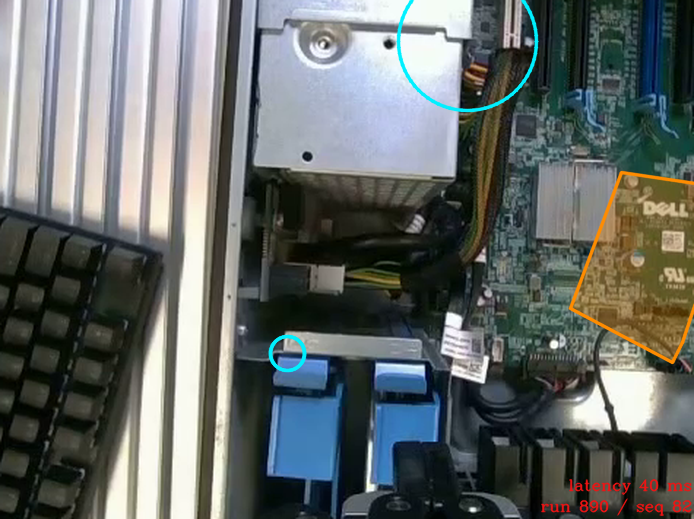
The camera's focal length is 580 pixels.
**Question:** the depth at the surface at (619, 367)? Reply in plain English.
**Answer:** Looking through the camera, the surface at (619, 367) is about 31.4 centimeters away.

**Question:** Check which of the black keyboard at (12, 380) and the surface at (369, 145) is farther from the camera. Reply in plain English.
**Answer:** In terms of distance to the camera, between the black keyboard at (12, 380) and the surface at (369, 145) the larger belongs to the black keyboard at (12, 380).

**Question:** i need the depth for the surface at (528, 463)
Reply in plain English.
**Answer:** The scene depth at the surface at (528, 463) is 24.4 centimeters.

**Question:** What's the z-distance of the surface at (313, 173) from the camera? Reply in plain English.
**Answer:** The distance between the lens and the surface at (313, 173) is 17.6 centimeters.

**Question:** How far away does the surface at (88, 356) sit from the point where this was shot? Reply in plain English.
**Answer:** From where the picture was taken, the surface at (88, 356) is about 31.3 centimeters away.

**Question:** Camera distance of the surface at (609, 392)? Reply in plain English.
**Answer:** Seen from the camera, the surface at (609, 392) lies at a depth of 32.3 centimeters.

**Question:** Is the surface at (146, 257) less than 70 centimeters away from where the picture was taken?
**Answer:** Yes

